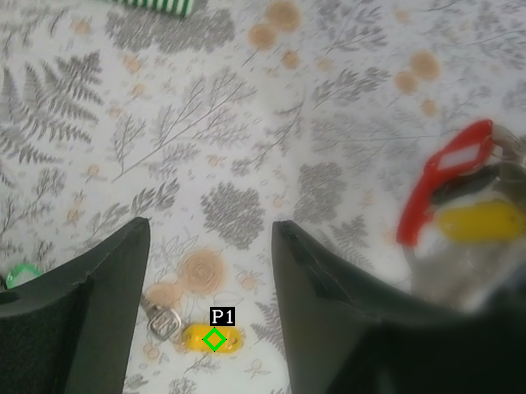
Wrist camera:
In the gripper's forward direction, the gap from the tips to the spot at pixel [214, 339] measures 1 in.
